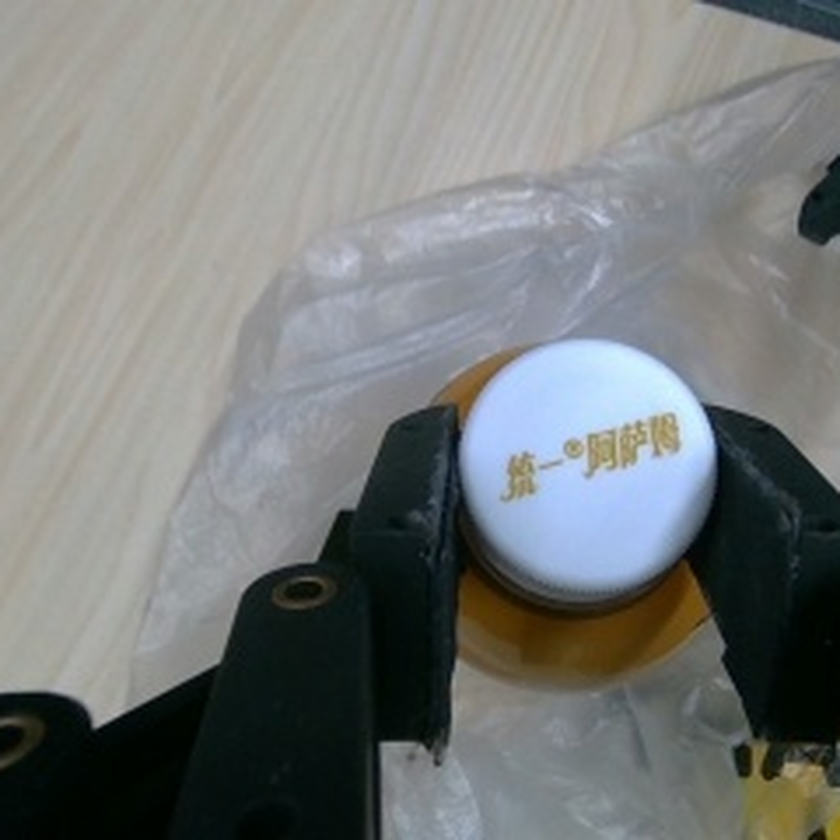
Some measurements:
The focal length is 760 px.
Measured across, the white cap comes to 3.0 cm.
